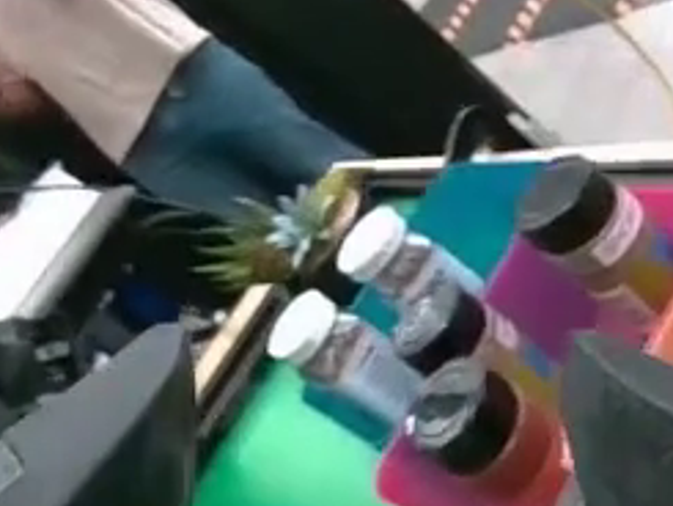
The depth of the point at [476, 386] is 36 centimeters.
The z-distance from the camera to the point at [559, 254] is 40 centimeters.
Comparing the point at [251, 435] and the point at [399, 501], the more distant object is the point at [251, 435].
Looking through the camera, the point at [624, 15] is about 264 centimeters away.
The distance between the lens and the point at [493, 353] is 41 centimeters.
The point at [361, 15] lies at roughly 226 centimeters from the camera.
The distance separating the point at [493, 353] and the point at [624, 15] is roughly 248 centimeters.
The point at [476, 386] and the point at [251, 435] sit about 42 centimeters from each other.
